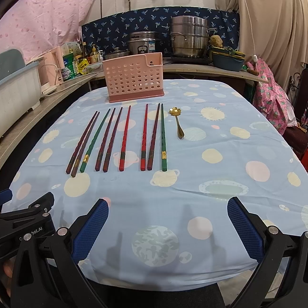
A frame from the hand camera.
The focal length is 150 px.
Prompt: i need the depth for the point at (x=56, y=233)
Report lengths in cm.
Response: around 6.2 cm

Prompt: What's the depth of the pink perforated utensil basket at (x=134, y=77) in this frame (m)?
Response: around 0.408 m

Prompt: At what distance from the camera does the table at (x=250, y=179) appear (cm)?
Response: around 18.8 cm

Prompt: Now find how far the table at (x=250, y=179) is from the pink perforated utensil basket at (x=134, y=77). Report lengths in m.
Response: around 0.411 m

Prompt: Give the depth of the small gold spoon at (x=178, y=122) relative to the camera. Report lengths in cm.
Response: around 32.3 cm

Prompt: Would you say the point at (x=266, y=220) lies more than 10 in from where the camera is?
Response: no

